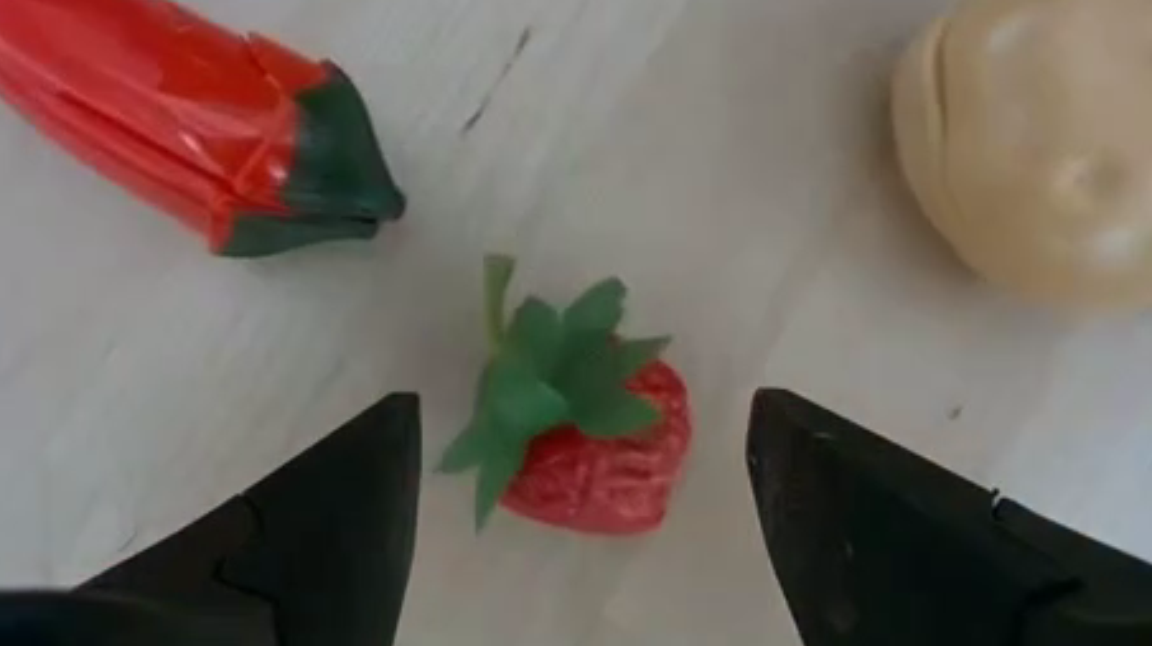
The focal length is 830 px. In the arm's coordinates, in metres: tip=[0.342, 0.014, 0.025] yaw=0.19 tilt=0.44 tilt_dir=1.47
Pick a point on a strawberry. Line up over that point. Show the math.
Strawberry: at (588, 418)
Spot straight below the gripper: (565, 429)
Offset right in the image ≈ 0.002 m
Offset up in the image ≈ 0.002 m
Image right, in the arm's axes = (cos(yaw), sin(yaw)) = (cos(0.19), sin(0.19)) = (0.982, 0.189)
Image up, in the arm's axes = (-sin(yaw), cos(yaw)) = (-0.189, 0.982)
Move = offset right × image right + offset up × image up = 0.002 × (0.982, 0.189) + 0.002 × (-0.189, 0.982) = (0.002, 0.002) m
Goal = tip + move = (0.342, 0.014) + (0.002, 0.002) = (0.344, 0.016) m
Distance to move = √(0.002² + 0.002²) = 0.003 m
Lined up already (within 0.02 m)? 0.003 < 0.02, so yes
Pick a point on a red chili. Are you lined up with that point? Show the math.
Red chili: at (128, 75)
Spot straight below the gripper: (565, 429)
Offset right in the image ≈ -0.057 m
Offset up in the image ≈ 0.046 m
Image right, in the arm's axes = (cos(yaw), sin(yaw)) = (cos(0.19), sin(0.19)) = (0.982, 0.189)
Image up, in the arm's axes = (-sin(yaw), cos(yaw)) = (-0.189, 0.982)
Move = offset right × image right + offset up × image up = -0.057 × (0.982, 0.189) + 0.046 × (-0.189, 0.982) = (-0.065, 0.034) m
Goal = tip + move = (0.342, 0.014) + (-0.065, 0.034) = (0.277, 0.048) m
Distance to move = √((-0.065)² + 0.034²) = 0.073 m
Lined up (within 0.02 m)? 0.073 ≥ 0.02, so no
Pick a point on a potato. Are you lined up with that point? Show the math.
Potato: at (1066, 120)
Spot straight below the gripper: (565, 429)
Offset right in the image ≈ 0.071 m
Offset up in the image ≈ 0.043 m
Image right, in the arm's axes = (cos(yaw), sin(yaw)) = (cos(0.19), sin(0.19)) = (0.982, 0.189)
Image up, in the arm's axes = (-sin(yaw), cos(yaw)) = (-0.189, 0.982)
Move = offset right × image right + offset up × image up = 0.071 × (0.982, 0.189) + 0.043 × (-0.189, 0.982) = (0.062, 0.056) m
Goal = tip + move = (0.342, 0.014) + (0.062, 0.056) = (0.404, 0.070) m
Distance to move = √(0.062² + 0.056²) = 0.084 m
Lined up (within 0.02 m)? 0.084 ≥ 0.02, so no
